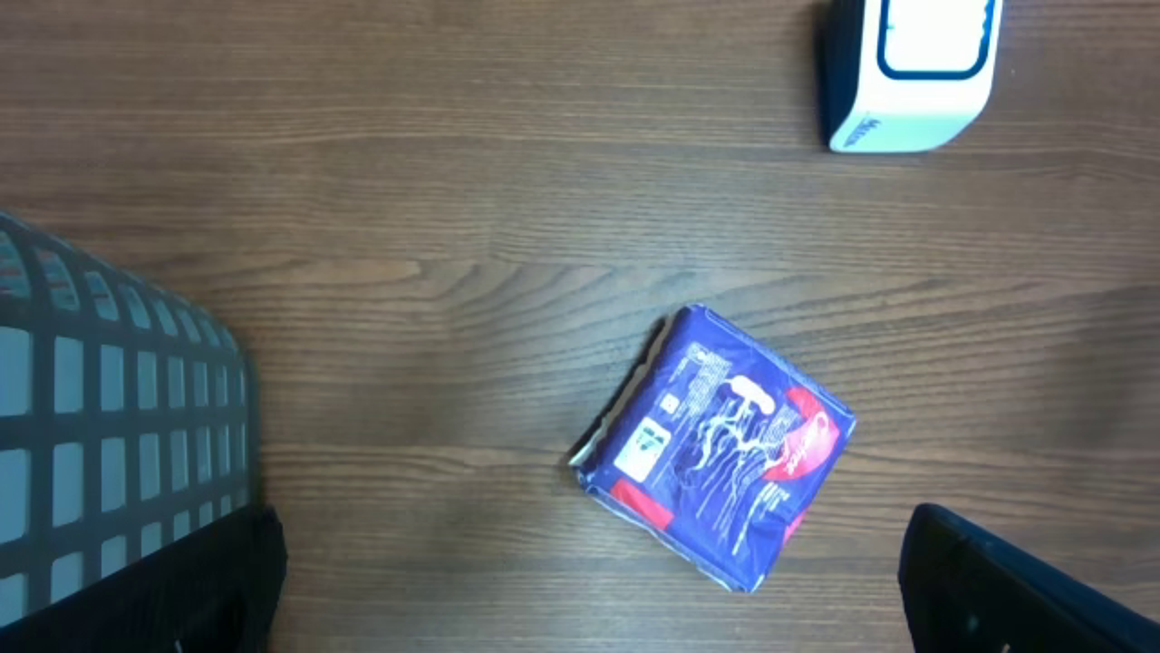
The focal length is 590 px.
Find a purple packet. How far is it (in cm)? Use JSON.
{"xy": [707, 459], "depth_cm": 33.6}
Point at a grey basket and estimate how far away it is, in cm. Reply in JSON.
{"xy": [127, 372], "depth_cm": 23.1}
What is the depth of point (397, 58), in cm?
41.6
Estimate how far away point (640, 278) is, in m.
0.409
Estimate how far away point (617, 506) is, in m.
0.355
